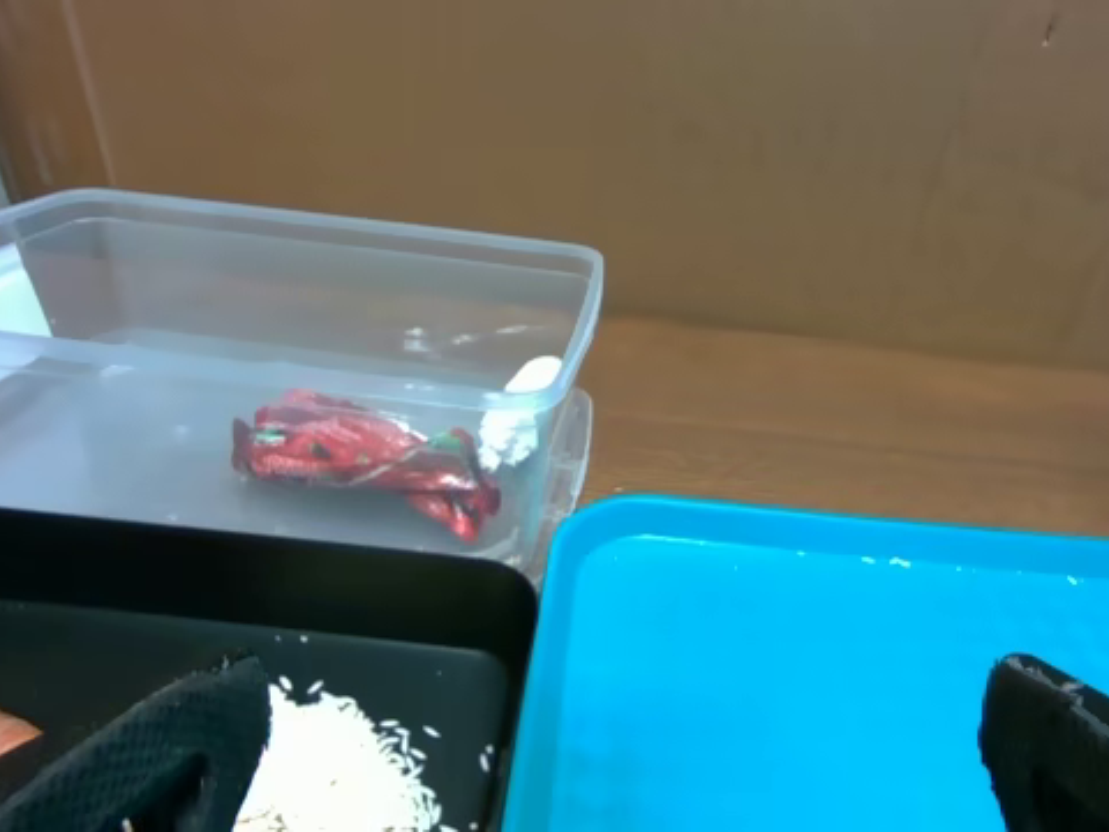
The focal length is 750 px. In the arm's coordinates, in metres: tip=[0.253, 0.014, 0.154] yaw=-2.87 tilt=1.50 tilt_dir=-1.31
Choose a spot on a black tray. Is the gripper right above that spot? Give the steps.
Black tray: pixel (54, 608)
Where the gripper would land: below the image
Offset right in the image ≈ -0.213 m
Offset up in the image ≈ 0.154 m
Image right, in the arm's axes = (cos(yaw), sin(yaw)) = (cos(-2.87), sin(-2.87)) = (-0.963, -0.268)
Image up, in the arm's axes = (-sin(yaw), cos(yaw)) = (0.268, -0.963)
Move = offset right × image right + offset up × image up = -0.213 × (-0.963, -0.268) + 0.154 × (0.268, -0.963) = (0.246, -0.091) m
New position = tip + move = (0.253, 0.014) + (0.246, -0.091) = (0.499, -0.077) m
Distance to move = √(0.246² + (-0.091)²) = 0.262 m
Lined up (within 0.02 m)? 0.262 ≥ 0.02, so no
